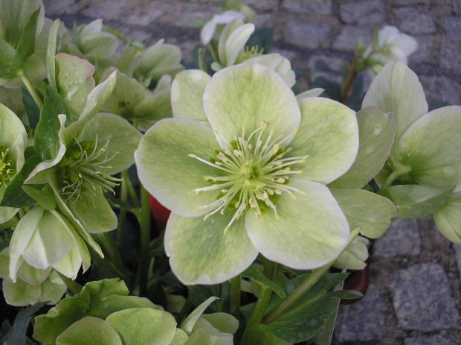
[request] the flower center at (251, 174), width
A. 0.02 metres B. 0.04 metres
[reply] B.
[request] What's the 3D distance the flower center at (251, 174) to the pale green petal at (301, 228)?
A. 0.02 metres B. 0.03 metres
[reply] B.
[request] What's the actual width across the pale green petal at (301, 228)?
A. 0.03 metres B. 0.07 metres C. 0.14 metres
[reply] A.
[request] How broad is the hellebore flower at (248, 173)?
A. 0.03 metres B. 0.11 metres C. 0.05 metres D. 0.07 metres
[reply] D.
